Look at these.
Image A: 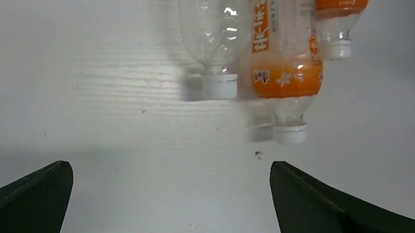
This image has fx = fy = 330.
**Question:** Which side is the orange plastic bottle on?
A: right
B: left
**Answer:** A: right

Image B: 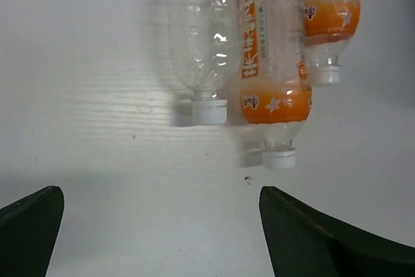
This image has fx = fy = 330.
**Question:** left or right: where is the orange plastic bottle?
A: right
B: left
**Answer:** A: right

